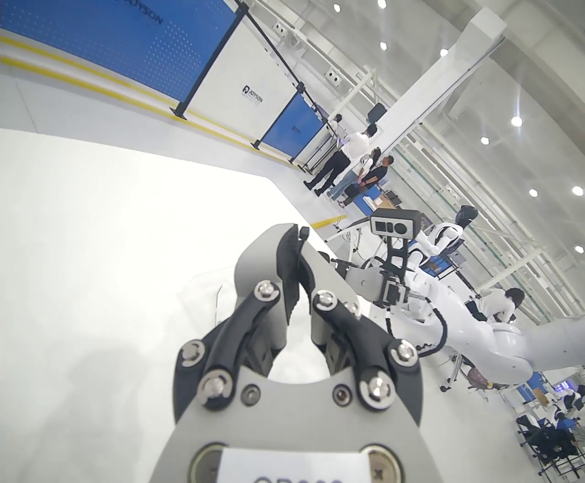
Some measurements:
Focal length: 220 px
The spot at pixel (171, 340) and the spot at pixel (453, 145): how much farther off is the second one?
Around 4.41 m

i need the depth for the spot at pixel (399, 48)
Around 3.87 m

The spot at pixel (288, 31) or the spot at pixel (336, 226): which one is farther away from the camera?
The spot at pixel (288, 31)

